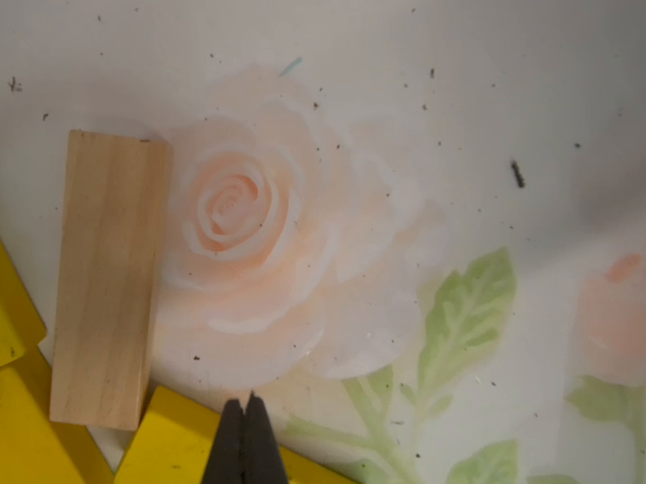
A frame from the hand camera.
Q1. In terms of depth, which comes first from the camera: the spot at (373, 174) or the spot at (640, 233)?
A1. the spot at (373, 174)

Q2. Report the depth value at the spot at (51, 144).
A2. ~0.110 m

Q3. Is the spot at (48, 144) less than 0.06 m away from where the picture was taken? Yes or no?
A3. no

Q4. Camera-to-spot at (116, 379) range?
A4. ~0.119 m

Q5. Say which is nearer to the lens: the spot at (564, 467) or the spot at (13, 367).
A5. the spot at (13, 367)

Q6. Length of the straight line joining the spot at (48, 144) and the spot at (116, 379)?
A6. ~0.079 m

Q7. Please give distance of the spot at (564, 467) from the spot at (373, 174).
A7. ~0.132 m

